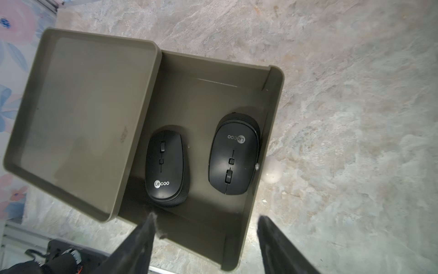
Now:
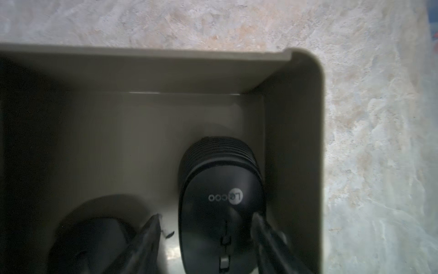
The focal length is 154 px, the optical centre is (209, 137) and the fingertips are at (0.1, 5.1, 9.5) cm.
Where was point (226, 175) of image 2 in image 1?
[239, 128]
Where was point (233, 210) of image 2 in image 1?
[238, 146]
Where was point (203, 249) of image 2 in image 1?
[220, 162]
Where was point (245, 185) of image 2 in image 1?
[247, 136]
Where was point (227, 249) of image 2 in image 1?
[231, 167]
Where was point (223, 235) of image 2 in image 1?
[230, 158]
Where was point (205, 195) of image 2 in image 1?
[226, 134]
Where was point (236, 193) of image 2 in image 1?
[242, 138]
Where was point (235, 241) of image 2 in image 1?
[236, 164]
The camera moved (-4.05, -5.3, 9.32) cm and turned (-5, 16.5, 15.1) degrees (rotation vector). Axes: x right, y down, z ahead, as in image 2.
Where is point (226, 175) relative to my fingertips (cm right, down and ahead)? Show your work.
In image 1: (239, 128)
Lens distortion: small
Corrected for the turn = (239, 128) rotated by (5, -16.5, -15.1) degrees = (190, 113)
Disparity in y = 113 - 175 = -62 px
Pixels from centre = 113 - 137 = -24 px
Depth = (focal length * move down - pixels from centre * move ahead) / disparity = (154 * (-5.3) - (-24) * 9.32) / (-62) = (-816.2 - (-223.68)) / (-62) = -592.52 / (-62) = 9.6 cm
Right of the camera: about 1.1 cm
Down from the camera: about 2.2 cm
From the fingertips = (right, down, depth) - fingertips = (1.1, 2.2, 9.6) - (0.1, 5.1, 9.5) = (1.0, -2.9, 0.1) cm
Between the fingers? no
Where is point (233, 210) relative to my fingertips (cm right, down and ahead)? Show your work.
In image 1: (238, 146)
Lens distortion: small
Corrected for the turn = (238, 146) rotated by (5, -16.5, -15.1) degrees = (193, 131)
Disparity in y = 131 - 210 = -79 px
Pixels from centre = 131 - 137 = -6 px
Depth = (focal length * move down - pixels from centre * move ahead) / disparity = (154 * (-5.3) - (-6) * 9.32) / (-79) = (-816.2 - (-55.92)) / (-79) = -760.28 / (-79) = 9.6 cm
Right of the camera: about 1.5 cm
Down from the camera: about 4.3 cm
From the fingertips = (right, down, depth) - fingertips = (1.5, 4.3, 9.6) - (0.1, 5.1, 9.5) = (1.4, -0.8, 0.1) cm
Between the fingers? yes
